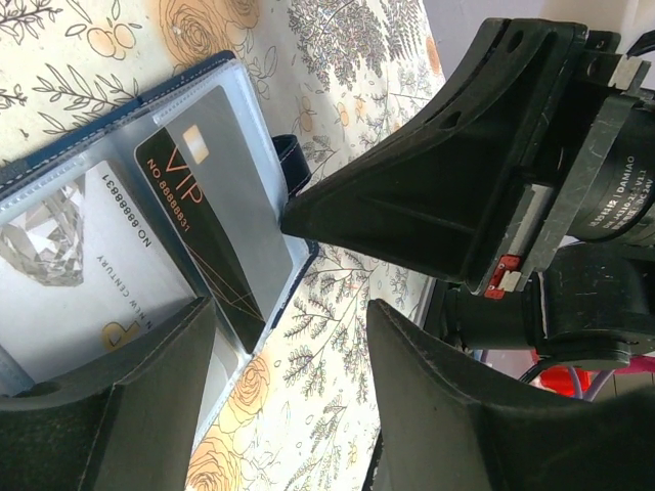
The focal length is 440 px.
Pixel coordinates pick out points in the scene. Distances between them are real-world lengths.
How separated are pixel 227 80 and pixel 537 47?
105 millimetres

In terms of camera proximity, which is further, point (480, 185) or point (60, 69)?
point (480, 185)

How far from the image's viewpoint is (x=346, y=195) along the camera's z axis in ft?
0.60

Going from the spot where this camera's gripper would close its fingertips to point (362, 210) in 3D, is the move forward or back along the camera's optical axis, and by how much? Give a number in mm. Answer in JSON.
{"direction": "forward", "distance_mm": 38}

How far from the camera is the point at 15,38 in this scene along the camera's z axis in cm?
11.3

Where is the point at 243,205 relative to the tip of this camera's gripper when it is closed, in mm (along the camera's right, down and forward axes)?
(-19, -35, 14)

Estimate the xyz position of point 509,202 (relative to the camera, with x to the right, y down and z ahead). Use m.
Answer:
(0.067, -0.016, 0.167)

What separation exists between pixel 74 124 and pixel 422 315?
0.938 ft

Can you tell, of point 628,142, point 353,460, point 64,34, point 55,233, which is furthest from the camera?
point 353,460

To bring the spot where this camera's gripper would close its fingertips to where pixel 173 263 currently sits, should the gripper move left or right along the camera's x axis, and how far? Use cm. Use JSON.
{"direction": "left", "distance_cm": 3.5}

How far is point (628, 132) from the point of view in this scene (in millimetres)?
169

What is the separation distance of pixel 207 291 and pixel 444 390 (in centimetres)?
9.1

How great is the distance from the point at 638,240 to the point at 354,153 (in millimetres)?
157

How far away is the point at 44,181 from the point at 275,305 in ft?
0.33

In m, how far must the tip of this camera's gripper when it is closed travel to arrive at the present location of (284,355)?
0.06

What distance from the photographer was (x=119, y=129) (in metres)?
0.12

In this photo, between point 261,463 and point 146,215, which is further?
point 261,463

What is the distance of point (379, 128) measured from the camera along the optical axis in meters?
0.33

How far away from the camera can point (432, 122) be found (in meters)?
0.18

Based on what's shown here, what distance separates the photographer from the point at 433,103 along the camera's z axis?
0.19 meters

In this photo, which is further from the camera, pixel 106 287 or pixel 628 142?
pixel 628 142

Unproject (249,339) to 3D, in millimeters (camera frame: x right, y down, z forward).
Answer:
(-29, 35, 162)

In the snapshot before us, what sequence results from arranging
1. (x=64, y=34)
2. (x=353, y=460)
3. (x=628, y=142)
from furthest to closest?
(x=353, y=460) > (x=628, y=142) > (x=64, y=34)

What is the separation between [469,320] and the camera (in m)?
0.36

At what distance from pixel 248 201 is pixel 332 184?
0.122 ft

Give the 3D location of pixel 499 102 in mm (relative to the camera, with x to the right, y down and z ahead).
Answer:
(61, -51, 161)

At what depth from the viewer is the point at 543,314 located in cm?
32.9
